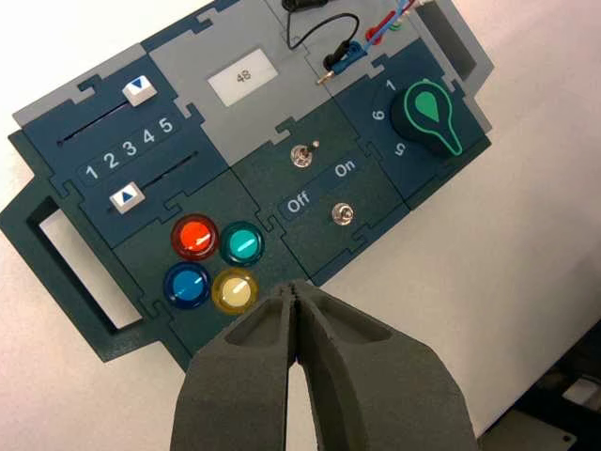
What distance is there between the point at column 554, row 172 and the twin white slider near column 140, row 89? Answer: About 18 inches.
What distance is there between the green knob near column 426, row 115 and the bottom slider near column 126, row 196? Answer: About 9 inches.
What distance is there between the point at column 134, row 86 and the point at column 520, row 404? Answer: About 20 inches.
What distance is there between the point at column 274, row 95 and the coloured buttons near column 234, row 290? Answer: About 6 inches.
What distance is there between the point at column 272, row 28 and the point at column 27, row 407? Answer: About 14 inches.
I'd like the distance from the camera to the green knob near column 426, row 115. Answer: That's 13 inches.
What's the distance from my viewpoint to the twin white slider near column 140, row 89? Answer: Depth: 10 inches.
